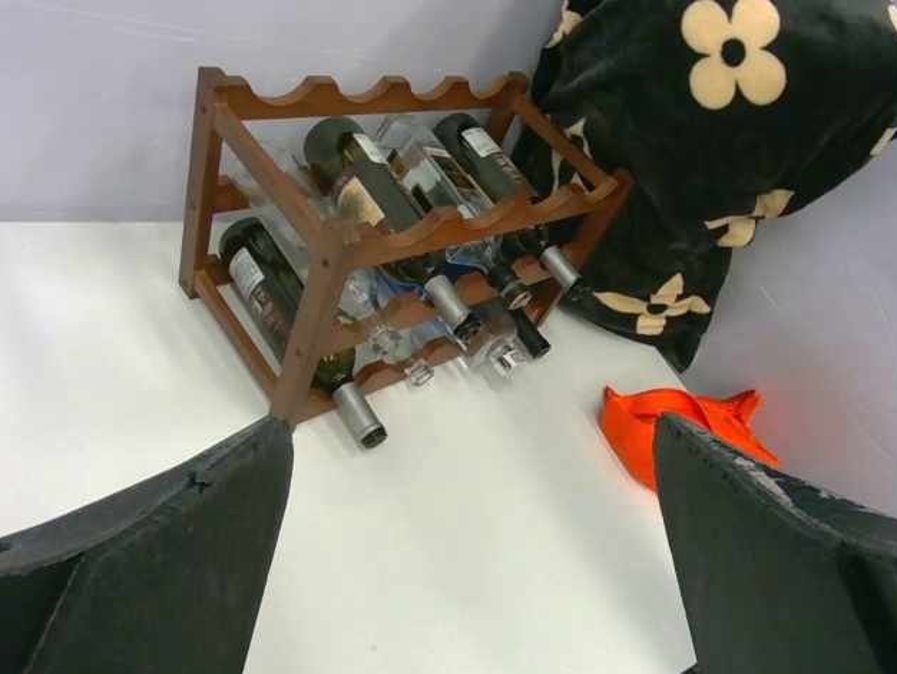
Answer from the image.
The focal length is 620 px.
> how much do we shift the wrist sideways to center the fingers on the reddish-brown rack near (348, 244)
My estimate is 93 mm left.
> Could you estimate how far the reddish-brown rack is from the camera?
It's 463 mm away.
